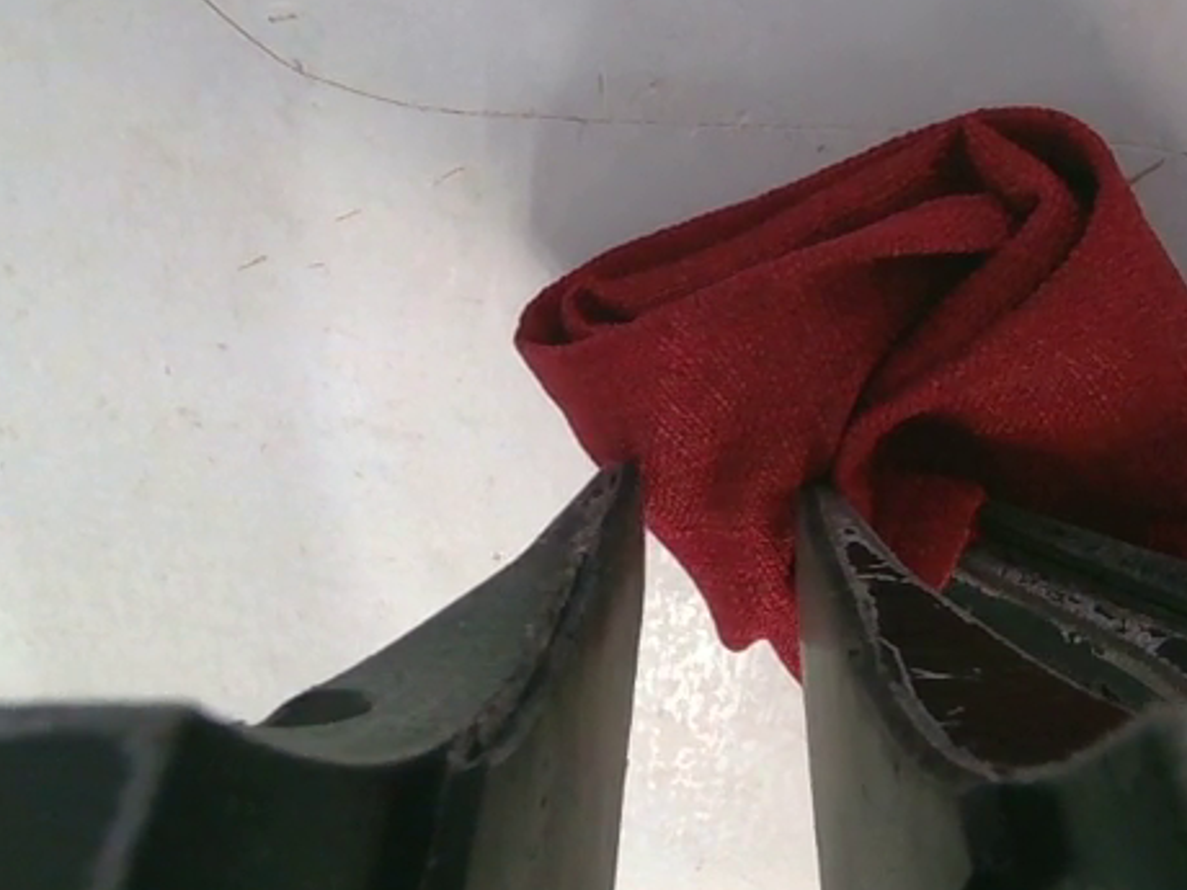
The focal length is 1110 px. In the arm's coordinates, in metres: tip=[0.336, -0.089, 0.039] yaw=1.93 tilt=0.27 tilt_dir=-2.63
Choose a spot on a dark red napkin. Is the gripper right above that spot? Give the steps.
Dark red napkin: pixel (919, 334)
Where the gripper would land: (711, 508)
Offset right in the picture ≈ 0.026 m
Offset up in the picture ≈ 0.024 m
Picture right, in the arm's axes = (cos(yaw), sin(yaw)) = (cos(1.93), sin(1.93)) = (-0.352, 0.936)
Picture up, in the arm's axes = (-sin(yaw), cos(yaw)) = (-0.936, -0.352)
Move = offset right × picture right + offset up × picture up = 0.026 × (-0.352, 0.936) + 0.024 × (-0.936, -0.352) = (-0.032, 0.016) m
New position = tip + move = (0.336, -0.089) + (-0.032, 0.016) = (0.304, -0.073) m
Distance to move = √((-0.032)² + 0.016²) = 0.036 m
Lined up (within 0.02 m)? 0.036 ≥ 0.02, so no
